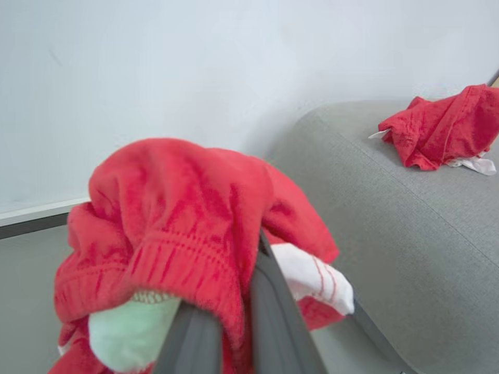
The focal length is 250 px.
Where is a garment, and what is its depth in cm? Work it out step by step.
Pixel: (445, 130)
Opposite edges: (450, 96), (470, 157)
Size in the image = √((470 − 450)² + (157 − 96)²) = 64 px
Real size ≈ 10.4 cm
Distance = focal length × real size / size in the image = 250 × 10.4 / 64 = 40.6 cm
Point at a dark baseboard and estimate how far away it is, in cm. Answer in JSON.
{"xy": [15, 230], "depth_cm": 53.7}
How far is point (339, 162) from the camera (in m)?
0.49
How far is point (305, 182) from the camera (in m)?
0.55
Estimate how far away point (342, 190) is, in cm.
48.0
